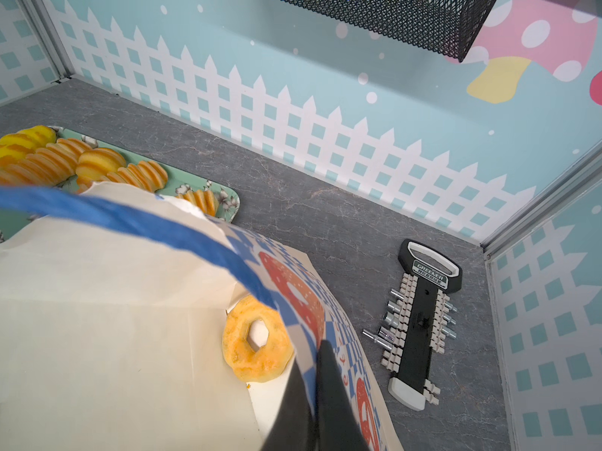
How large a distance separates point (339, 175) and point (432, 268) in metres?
0.29

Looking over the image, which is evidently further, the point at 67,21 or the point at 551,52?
the point at 67,21

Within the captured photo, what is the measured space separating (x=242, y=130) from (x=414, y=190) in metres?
0.45

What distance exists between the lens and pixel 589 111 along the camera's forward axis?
0.37 metres

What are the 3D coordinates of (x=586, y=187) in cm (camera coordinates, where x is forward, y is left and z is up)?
(41.1, -50.0, 6.2)

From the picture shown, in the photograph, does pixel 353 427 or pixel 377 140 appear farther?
pixel 377 140

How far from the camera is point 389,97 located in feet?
1.53

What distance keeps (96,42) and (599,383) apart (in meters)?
1.13

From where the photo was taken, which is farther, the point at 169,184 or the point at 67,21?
the point at 67,21

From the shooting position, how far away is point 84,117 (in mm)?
601

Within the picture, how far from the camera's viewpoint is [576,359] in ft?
1.15

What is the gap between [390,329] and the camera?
41.7cm

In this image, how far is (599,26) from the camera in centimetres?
30.9

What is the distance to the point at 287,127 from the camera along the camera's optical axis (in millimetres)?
594

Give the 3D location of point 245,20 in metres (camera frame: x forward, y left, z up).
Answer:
(0.475, 0.104, 0.366)

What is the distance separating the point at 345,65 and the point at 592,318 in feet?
1.78

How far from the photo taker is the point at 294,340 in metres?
0.08

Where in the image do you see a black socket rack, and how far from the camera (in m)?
(420,324), 0.425 m
